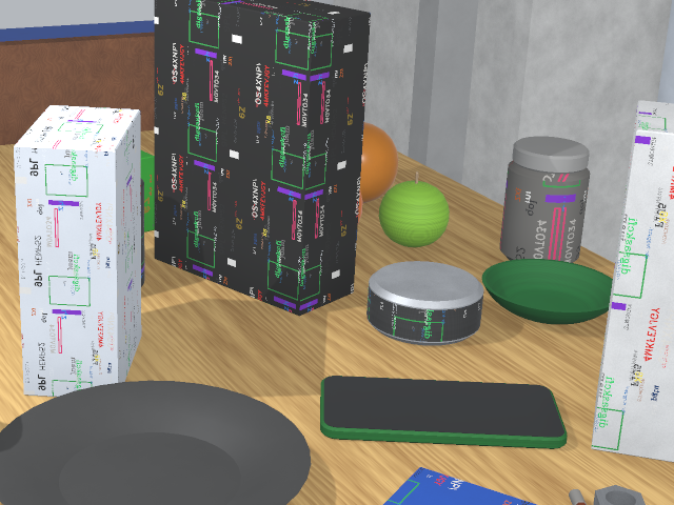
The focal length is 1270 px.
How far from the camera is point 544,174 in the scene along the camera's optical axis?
1.039 meters

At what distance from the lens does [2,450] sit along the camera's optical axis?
2.351 feet

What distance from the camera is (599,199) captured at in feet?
9.579

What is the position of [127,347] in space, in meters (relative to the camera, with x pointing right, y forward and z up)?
(-0.139, 0.845, -0.064)

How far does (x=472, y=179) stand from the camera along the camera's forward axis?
290.6 centimetres

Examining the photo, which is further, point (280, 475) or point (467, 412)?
point (467, 412)

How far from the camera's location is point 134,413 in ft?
2.561

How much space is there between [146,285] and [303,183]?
16.5 centimetres

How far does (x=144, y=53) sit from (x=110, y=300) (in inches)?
24.74

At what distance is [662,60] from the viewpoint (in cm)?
286.9

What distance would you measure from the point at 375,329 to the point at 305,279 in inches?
2.52

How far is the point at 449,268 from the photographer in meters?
0.966

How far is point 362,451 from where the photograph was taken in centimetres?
77.3

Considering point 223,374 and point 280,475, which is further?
point 223,374

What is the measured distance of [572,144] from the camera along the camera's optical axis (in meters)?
1.067

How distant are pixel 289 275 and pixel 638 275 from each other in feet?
0.966

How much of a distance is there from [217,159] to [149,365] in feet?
0.606

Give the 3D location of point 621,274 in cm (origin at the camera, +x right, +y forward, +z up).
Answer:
(16.6, 74.7, -1.3)

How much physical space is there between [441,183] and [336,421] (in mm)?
526

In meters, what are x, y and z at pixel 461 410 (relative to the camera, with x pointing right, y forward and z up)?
(0.079, 0.811, -0.101)
